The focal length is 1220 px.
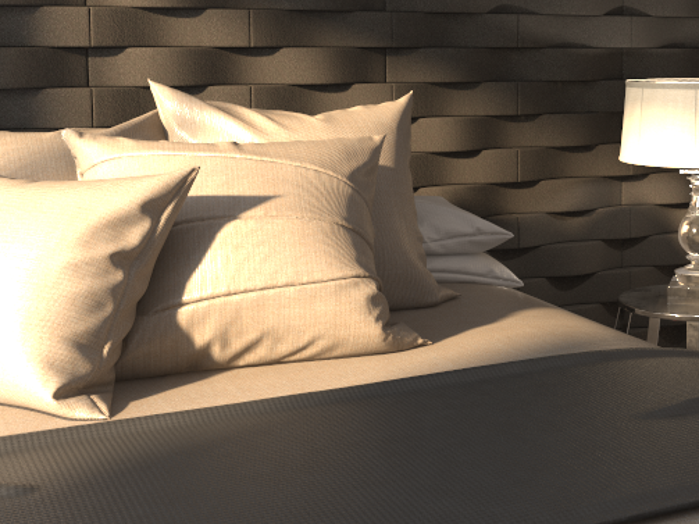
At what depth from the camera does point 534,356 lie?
230 cm

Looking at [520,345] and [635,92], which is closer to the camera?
[520,345]

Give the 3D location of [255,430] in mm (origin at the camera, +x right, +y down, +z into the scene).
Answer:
(-135, 245, 1878)

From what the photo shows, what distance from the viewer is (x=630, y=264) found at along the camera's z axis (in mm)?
3830

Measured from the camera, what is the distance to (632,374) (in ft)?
6.87

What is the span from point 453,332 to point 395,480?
0.86 m

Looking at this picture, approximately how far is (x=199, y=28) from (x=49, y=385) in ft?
4.70

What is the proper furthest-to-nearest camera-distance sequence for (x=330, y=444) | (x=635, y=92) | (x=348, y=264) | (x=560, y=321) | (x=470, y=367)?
(x=635, y=92) → (x=560, y=321) → (x=348, y=264) → (x=470, y=367) → (x=330, y=444)

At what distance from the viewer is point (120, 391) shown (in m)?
2.18

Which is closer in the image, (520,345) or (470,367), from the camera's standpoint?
(470,367)

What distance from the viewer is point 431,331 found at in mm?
2515

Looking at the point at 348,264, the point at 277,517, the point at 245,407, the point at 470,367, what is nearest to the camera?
the point at 277,517

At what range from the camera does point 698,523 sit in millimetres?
1565

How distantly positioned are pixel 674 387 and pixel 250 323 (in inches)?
29.7

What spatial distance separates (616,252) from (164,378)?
1949mm

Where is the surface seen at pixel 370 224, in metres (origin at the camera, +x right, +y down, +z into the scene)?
(0.04, -0.08, 2.49)

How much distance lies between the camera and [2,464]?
1.78 m

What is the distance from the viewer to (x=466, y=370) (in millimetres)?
2104

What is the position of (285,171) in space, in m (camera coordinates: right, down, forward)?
(-0.12, -0.17, 2.39)

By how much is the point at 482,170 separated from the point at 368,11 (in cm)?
58

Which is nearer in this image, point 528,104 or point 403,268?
point 403,268

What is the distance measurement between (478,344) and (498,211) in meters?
1.27

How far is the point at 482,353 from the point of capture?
2332mm
